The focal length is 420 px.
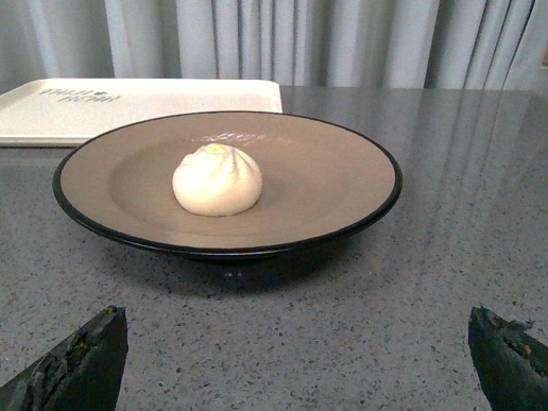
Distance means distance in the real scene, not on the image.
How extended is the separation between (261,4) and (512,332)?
2.131ft

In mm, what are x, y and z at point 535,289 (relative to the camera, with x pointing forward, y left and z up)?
(250, -152, -49)

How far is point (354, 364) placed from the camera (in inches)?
7.61

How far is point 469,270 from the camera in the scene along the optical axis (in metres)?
0.264

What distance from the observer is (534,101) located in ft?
2.125

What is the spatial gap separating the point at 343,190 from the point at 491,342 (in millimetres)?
197

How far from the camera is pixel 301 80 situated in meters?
0.696

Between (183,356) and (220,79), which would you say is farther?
(220,79)

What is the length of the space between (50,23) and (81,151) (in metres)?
0.494

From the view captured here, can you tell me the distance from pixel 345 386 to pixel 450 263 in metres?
0.126

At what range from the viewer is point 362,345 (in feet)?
0.670

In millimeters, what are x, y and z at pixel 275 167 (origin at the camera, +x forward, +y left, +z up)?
(340, -1, 30)

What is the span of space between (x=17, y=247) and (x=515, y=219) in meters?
0.357

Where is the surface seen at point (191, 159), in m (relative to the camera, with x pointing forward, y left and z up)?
(0.267, 0.052, 0.029)

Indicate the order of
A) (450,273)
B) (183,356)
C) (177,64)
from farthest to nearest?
(177,64), (450,273), (183,356)

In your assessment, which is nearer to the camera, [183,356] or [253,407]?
[253,407]

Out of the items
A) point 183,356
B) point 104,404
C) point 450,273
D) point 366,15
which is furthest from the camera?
point 366,15

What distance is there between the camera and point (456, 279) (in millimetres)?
255

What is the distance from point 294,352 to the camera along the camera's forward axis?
0.199 meters

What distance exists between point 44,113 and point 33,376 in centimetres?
55.2

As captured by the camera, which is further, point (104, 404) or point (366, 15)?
point (366, 15)

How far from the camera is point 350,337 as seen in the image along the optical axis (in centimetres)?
20.9

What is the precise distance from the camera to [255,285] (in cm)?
24.2
